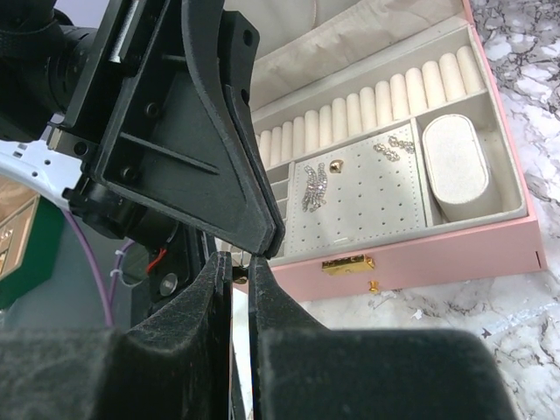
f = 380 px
- Find the depth of the box at pixel (451, 249). Give it in cm. Tell me briefly.
- About 25 cm from the camera.
- Find the depth of the spot at (79, 387). Give it in cm. Tell me briefly.
- About 3 cm from the camera.
- Find the depth of the spot at (472, 94). Give it in cm. Tell me briefly.
- About 27 cm from the camera.
- Find the depth of the spot at (31, 376). Give it in cm. Tell me briefly.
- About 3 cm from the camera.
- Find the depth of the spot at (340, 91). Give it in cm. Tell me briefly.
- About 35 cm from the camera.
- Find the depth of the spot at (303, 238). Give it in cm. Tell me briefly.
- About 29 cm from the camera.
- From the camera's point of view, which is nearer: the spot at (339, 244) or the spot at (533, 33)? Tell me briefly.
- The spot at (339, 244), by the look of it.
- How far is the spot at (31, 376) away from the spot at (339, 244) in cm? Tell me briefly.
- 25 cm
